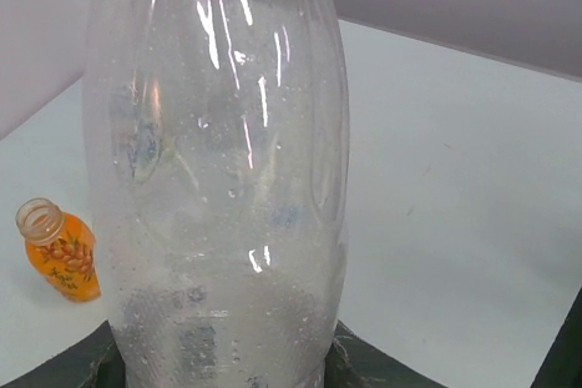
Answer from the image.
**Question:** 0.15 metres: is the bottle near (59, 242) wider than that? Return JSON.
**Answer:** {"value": false}

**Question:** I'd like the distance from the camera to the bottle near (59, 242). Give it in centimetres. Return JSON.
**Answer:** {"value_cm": 44.8}

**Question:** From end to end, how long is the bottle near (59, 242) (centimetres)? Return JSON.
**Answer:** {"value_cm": 11.1}

